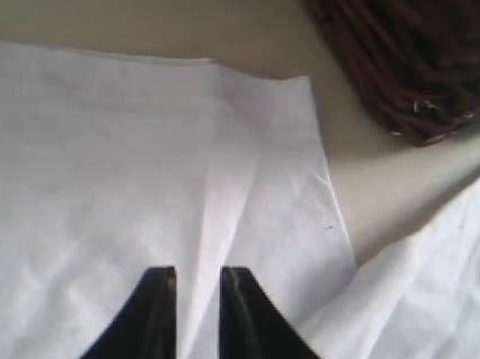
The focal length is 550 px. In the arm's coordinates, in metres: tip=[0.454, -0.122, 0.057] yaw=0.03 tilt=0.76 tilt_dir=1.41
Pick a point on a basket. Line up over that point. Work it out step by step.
Basket: at (433, 9)
Spot straight below the gripper: (160, 336)
Gap right in the picture ≈ 0.085 m
Gap up in the picture ≈ 0.106 m
Picture right, in the arm's axes = (cos(yaw), sin(yaw)) = (cos(0.03), sin(0.03)) = (1.000, 0.030)
Picture up, in the arm's axes = (-sin(yaw), cos(yaw)) = (-0.030, 1.000)
Move = gap right × picture right + gap up × picture up = 0.085 × (1.000, 0.030) + 0.106 × (-0.030, 1.000) = (0.082, 0.109) m
Goal = tip + move = (0.454, -0.122) + (0.082, 0.109) = (0.536, -0.013) m
Distance to move = √(0.082² + 0.109²) = 0.136 m
Lined up before the move (within 0.02 m)? 0.136 ≥ 0.02, so no
